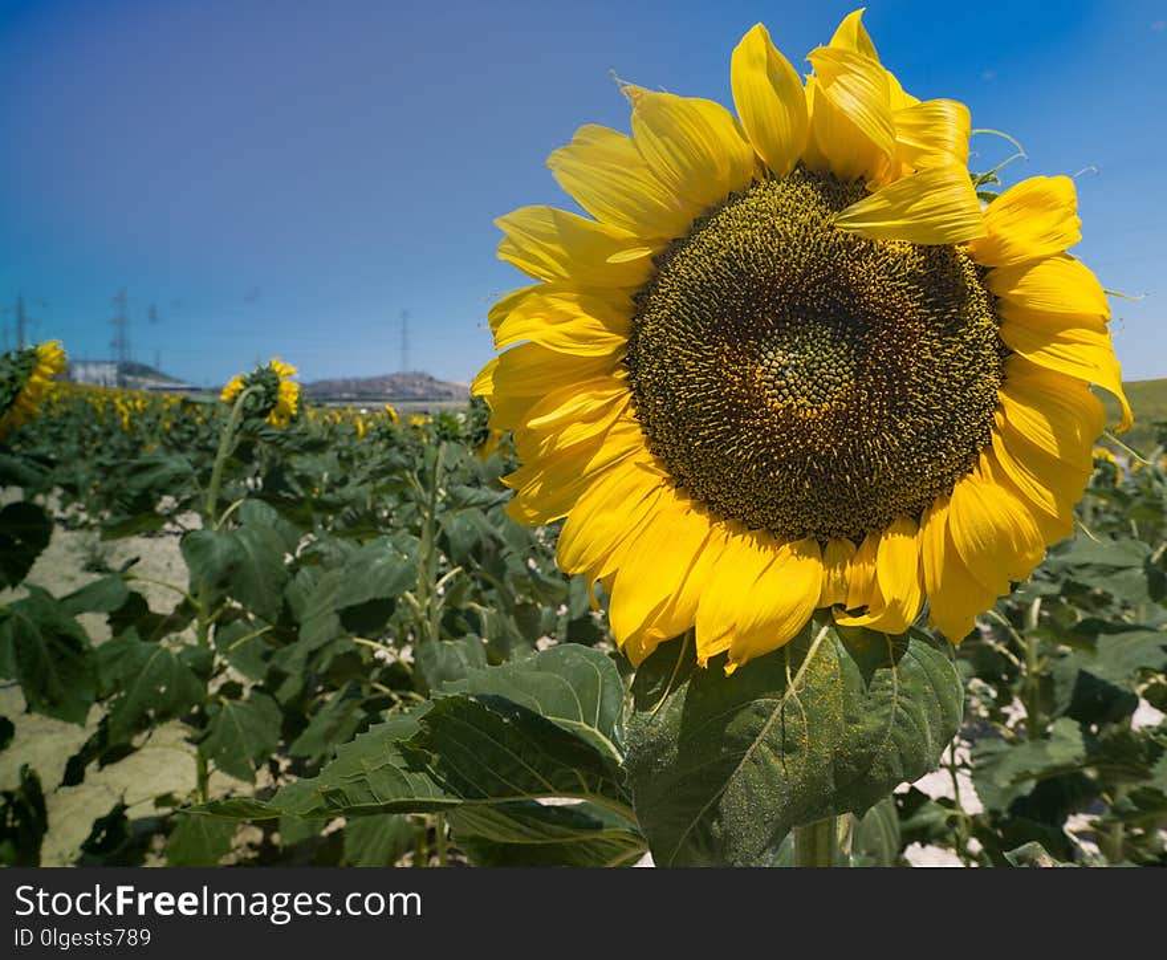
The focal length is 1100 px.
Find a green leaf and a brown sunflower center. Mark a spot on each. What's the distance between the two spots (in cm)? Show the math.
Green leaf: pixel (486, 743), depth ≈ 47.4 cm
Brown sunflower center: pixel (812, 363), depth ≈ 43.2 cm
Gap across the image ≈ 20.6 cm
Depth gap = 47.4 - 43.2 = 4.2 cm
Total distance = √(gap across the image² + depth gap²) = √(20.6² + 4.2²) = 21.0 cm
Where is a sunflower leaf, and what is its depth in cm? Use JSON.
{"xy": [781, 740], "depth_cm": 40.1}
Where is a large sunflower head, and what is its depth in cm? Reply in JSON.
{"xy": [798, 362], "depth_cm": 43.3}
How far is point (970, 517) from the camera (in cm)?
42.0
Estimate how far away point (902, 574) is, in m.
0.422
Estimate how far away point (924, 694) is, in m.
0.408
